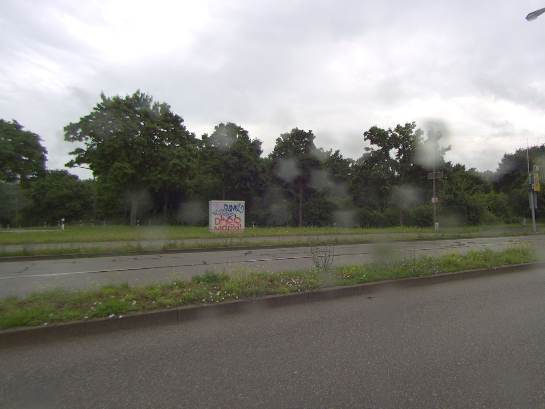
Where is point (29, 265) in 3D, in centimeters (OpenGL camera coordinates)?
(-777, -189, -1134)

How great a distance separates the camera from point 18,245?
1342 cm

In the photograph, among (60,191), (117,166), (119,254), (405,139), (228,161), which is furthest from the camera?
(60,191)

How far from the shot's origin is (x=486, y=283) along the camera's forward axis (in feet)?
21.0

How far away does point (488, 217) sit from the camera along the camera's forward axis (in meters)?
44.0

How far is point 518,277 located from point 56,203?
9229 cm

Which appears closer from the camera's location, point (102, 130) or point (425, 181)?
point (102, 130)

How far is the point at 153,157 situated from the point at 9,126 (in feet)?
80.8

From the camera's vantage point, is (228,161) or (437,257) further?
(228,161)

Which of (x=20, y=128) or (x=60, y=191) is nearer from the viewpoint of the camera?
(x=20, y=128)

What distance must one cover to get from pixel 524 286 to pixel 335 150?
162 feet

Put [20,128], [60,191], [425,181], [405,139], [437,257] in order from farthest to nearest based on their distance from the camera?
[60,191]
[20,128]
[425,181]
[405,139]
[437,257]

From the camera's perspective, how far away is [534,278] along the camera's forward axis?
22.4 feet

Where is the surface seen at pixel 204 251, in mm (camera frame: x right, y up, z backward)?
(-2589, -1732, -13160)

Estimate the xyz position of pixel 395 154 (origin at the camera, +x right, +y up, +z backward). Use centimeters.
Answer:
(1388, 541, -3704)

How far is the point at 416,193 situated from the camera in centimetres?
7506

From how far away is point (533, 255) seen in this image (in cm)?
883

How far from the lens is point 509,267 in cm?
799

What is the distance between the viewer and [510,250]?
930 cm

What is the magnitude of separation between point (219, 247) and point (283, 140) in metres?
28.1

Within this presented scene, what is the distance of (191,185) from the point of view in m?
52.4

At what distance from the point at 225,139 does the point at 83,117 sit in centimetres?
1667

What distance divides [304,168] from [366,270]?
3336cm
